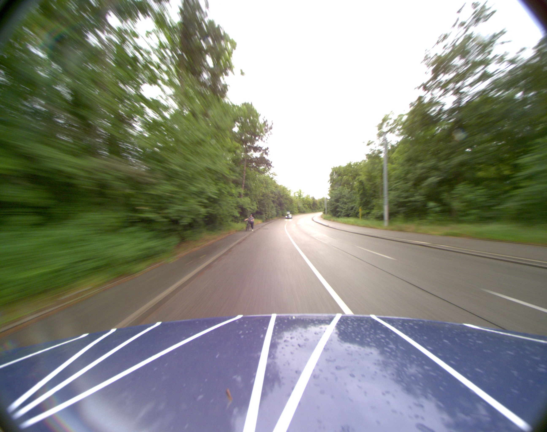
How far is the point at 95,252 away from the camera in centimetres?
389

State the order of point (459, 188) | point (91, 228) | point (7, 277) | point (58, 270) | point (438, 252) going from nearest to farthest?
1. point (7, 277)
2. point (58, 270)
3. point (91, 228)
4. point (438, 252)
5. point (459, 188)

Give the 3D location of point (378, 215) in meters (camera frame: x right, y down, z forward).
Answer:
(12.07, -0.31, 22.27)

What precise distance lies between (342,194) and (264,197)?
17.5 metres

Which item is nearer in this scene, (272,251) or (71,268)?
(71,268)

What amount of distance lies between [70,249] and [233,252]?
5550mm

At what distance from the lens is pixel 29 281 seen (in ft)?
10.5

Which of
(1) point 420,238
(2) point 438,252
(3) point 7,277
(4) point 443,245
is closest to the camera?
(3) point 7,277

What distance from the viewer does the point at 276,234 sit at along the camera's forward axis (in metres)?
17.0

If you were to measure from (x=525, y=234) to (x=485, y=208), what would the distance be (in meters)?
7.99

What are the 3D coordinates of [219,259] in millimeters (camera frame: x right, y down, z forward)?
(-2050, 1535, 7131)

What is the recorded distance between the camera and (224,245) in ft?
33.1

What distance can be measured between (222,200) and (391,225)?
1523 centimetres

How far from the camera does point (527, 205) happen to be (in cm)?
933

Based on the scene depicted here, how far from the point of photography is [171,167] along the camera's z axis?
5.94 meters

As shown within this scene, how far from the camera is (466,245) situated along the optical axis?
8.78 m

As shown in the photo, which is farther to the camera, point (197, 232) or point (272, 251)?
point (197, 232)

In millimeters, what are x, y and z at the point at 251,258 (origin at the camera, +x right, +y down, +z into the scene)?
(-933, 1607, 7669)

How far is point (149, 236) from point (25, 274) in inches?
130

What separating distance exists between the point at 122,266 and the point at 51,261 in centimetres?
117

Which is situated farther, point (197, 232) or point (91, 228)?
point (197, 232)

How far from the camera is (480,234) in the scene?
9689 millimetres

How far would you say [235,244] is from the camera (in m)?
10.7
